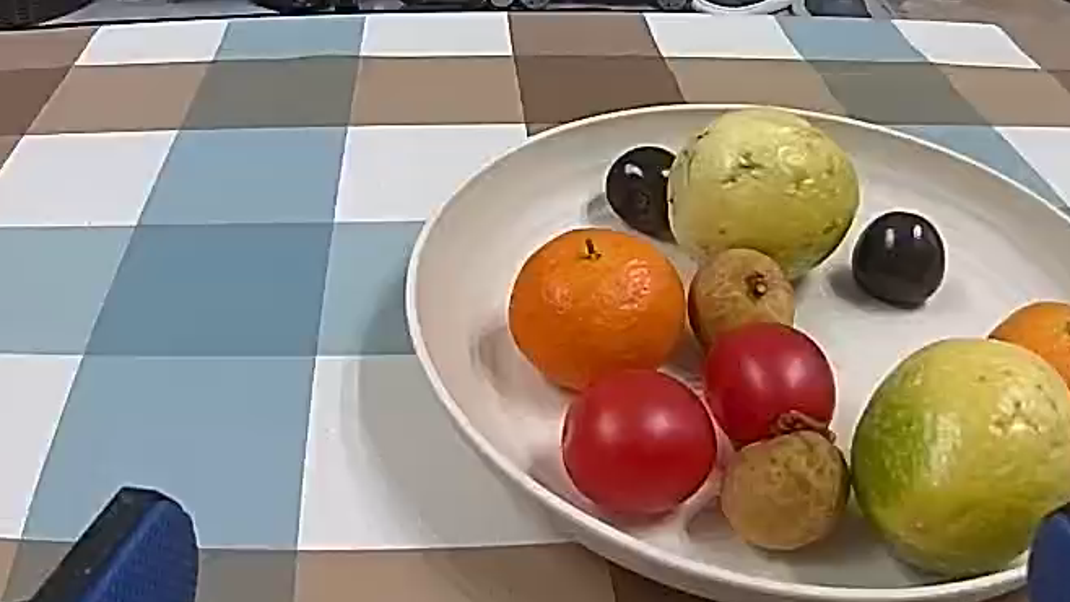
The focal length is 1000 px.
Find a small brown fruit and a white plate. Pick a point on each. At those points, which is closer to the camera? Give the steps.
Small brown fruit: at (786, 485), depth: about 19.3 cm
White plate: at (1012, 251), depth: about 29.7 cm
Depths: 19.3 < 29.7
Answer: small brown fruit
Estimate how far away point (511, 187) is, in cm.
29.1
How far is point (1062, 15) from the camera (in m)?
2.218
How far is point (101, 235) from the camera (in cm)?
29.0
